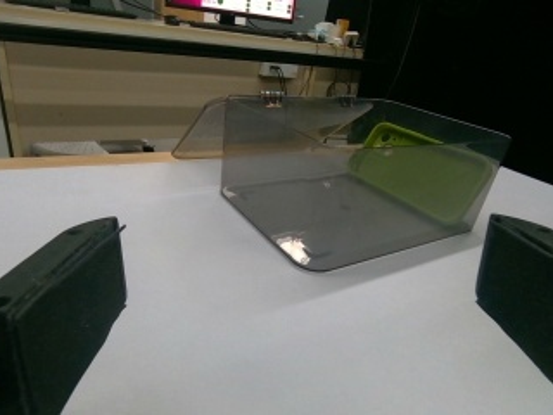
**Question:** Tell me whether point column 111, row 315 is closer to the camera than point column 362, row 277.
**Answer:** Yes

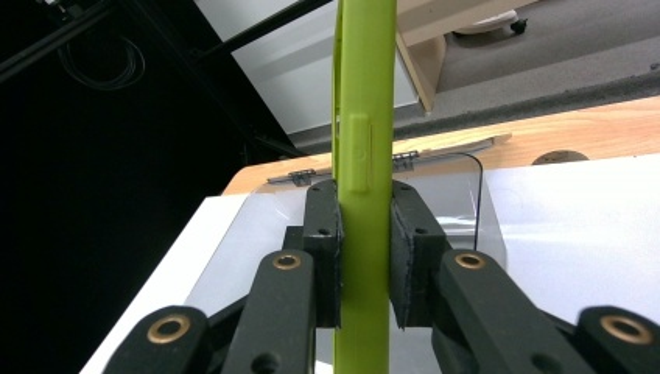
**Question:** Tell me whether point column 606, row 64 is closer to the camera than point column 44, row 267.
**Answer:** No

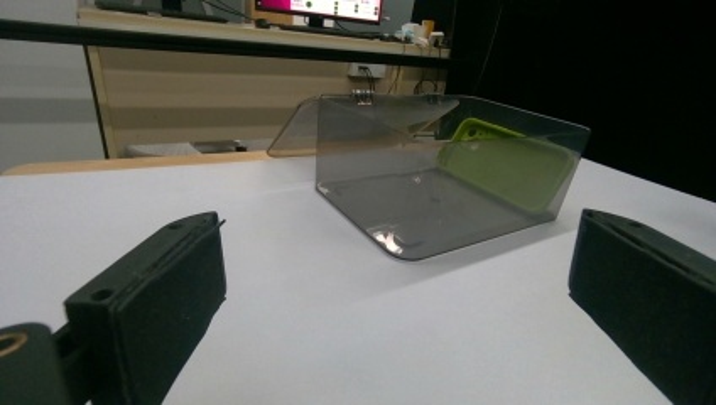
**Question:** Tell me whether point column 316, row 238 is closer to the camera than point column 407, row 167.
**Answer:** No

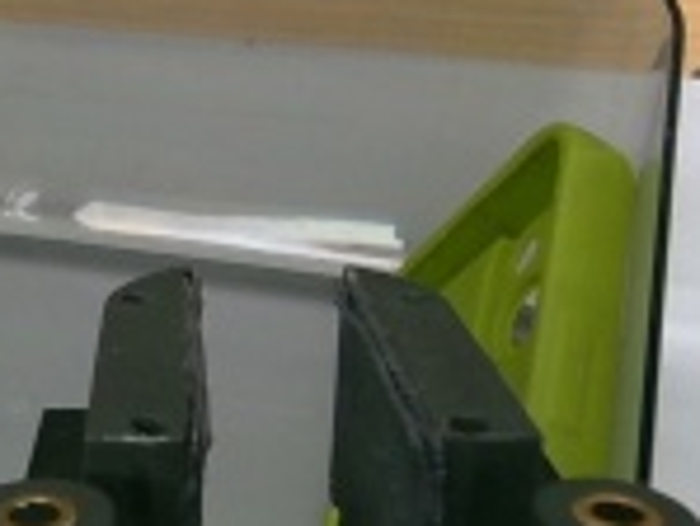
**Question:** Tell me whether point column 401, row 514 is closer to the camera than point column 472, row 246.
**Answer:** Yes

